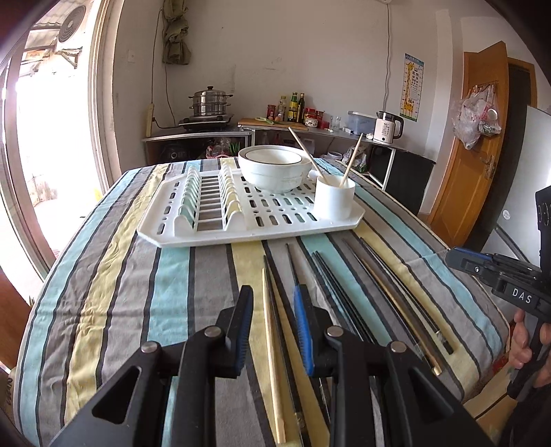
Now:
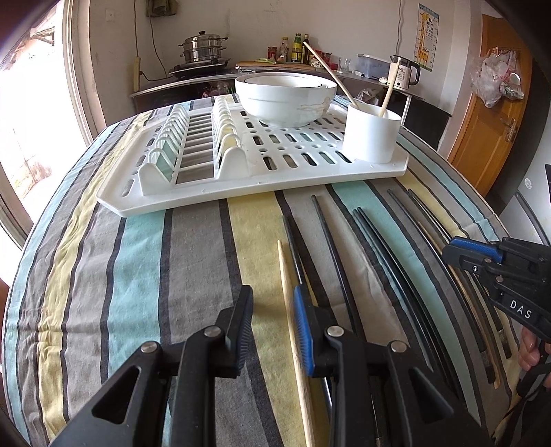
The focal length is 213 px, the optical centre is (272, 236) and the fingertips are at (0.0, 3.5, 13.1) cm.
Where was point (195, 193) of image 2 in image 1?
[210, 238]
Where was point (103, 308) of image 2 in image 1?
[146, 301]
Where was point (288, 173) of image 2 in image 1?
[271, 228]
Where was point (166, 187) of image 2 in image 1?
[191, 233]
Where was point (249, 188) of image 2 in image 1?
[245, 238]
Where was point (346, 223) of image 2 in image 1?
[306, 261]
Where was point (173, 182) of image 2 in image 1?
[195, 230]
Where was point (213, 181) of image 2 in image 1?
[222, 231]
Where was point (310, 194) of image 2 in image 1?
[284, 242]
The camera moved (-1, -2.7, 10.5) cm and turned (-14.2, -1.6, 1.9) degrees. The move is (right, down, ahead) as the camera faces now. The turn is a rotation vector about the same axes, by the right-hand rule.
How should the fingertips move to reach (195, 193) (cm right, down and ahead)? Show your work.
In image 1: (210, 238)
Lens distortion: too large to triangulate
Depth ≈ 17.3 cm
Right of the camera ≈ -6.7 cm
Down from the camera ≈ -3.7 cm
Offset = (right, down, depth) − fingertips = (-6.7, -3.7, 17.3) − (0.0, 3.5, 13.1) = (-6.7, -7.2, 4.2) cm
Would closing now pinch that exact spot? no
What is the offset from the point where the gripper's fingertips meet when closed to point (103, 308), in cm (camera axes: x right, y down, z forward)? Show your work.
In image 1: (146, 301)
Lens distortion: too large to triangulate
Depth ≈ 11.3 cm
Right of the camera ≈ -12.5 cm
Down from the camera ≈ 5.4 cm
Offset = (right, down, depth) − fingertips = (-12.5, 5.4, 11.3) − (0.0, 3.5, 13.1) = (-12.5, 1.9, -1.8) cm
Would closing now pinch that exact spot? no
